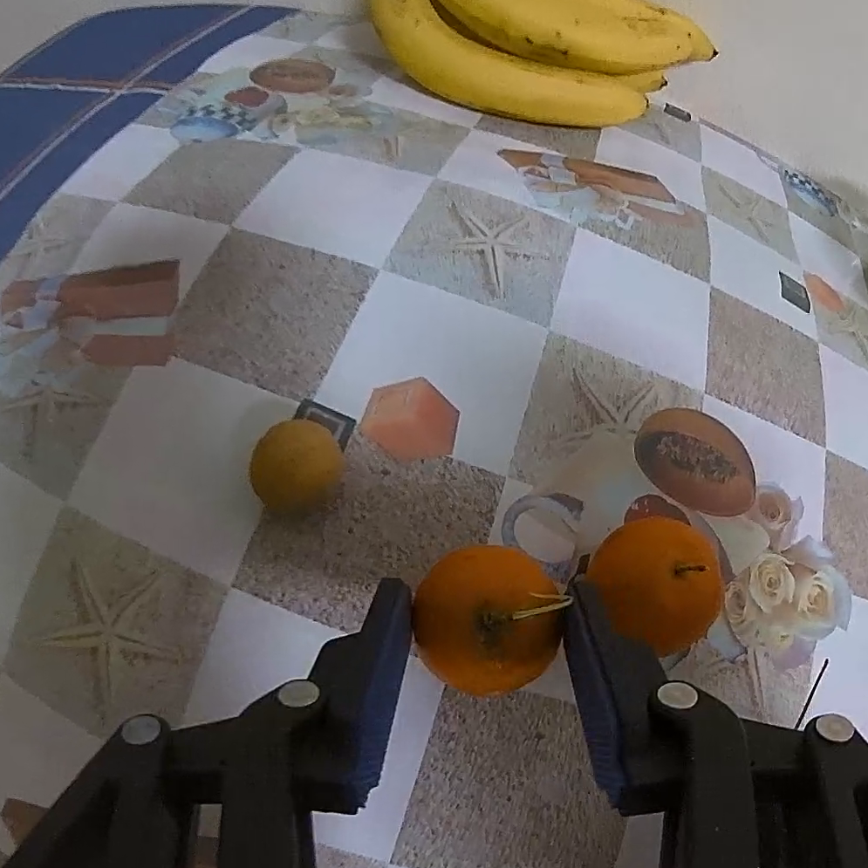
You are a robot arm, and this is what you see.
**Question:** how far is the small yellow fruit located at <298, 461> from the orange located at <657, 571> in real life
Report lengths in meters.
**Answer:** 0.098

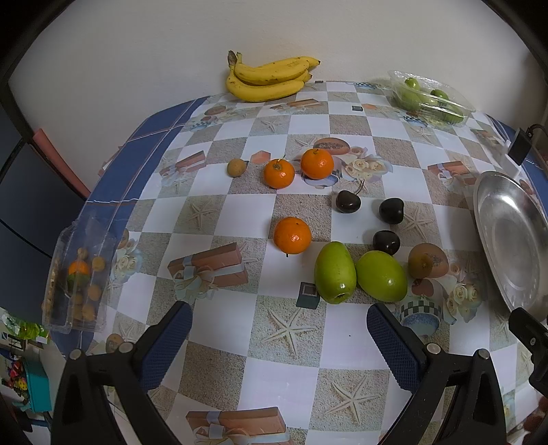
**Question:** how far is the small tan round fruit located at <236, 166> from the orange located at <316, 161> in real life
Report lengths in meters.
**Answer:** 0.105

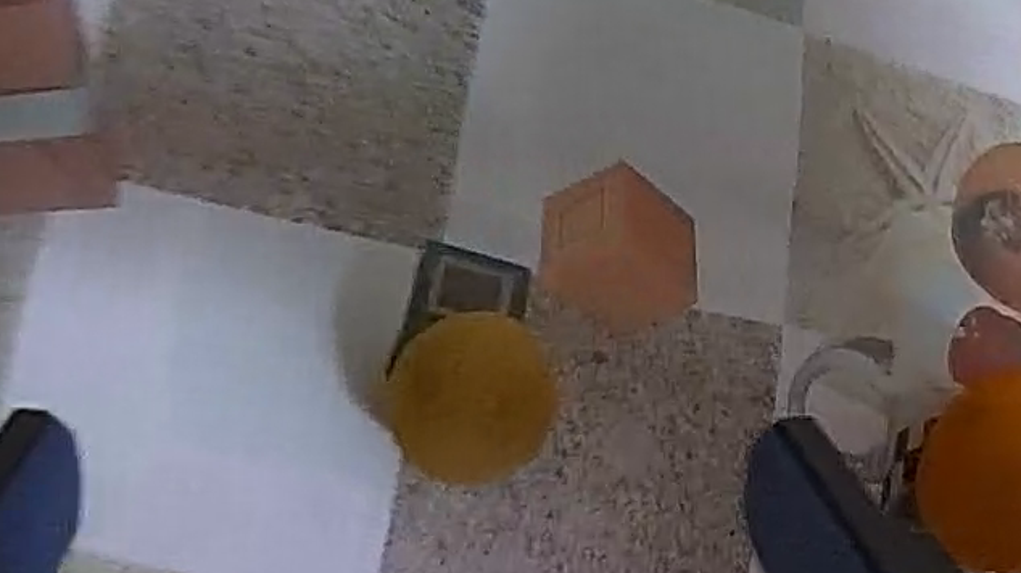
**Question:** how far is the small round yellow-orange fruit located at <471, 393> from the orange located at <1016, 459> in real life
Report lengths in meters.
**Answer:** 0.098

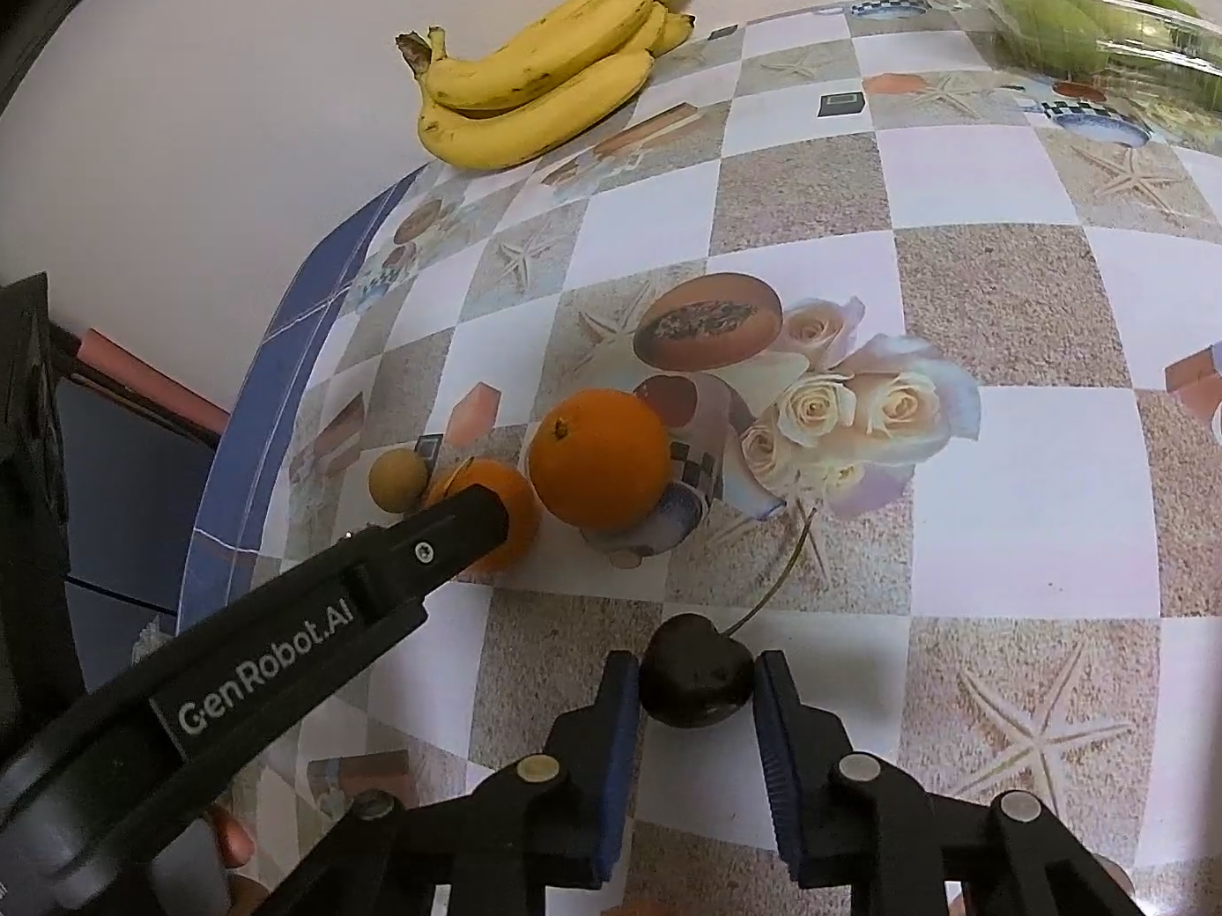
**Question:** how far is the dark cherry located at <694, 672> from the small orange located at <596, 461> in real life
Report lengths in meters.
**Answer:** 0.057

